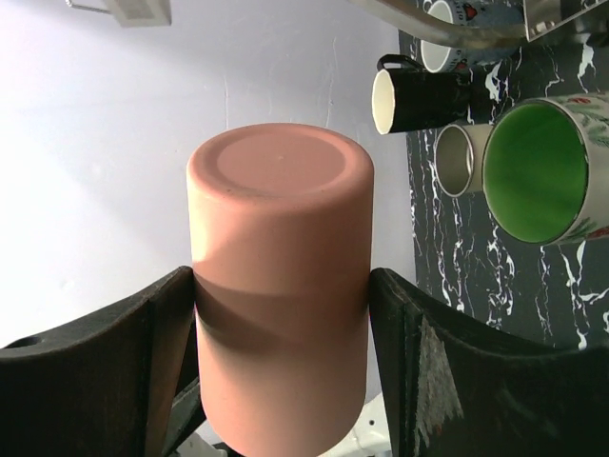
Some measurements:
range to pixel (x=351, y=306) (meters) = 0.13
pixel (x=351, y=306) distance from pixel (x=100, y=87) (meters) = 0.70
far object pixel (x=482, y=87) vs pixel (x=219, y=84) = pixel (x=219, y=84)
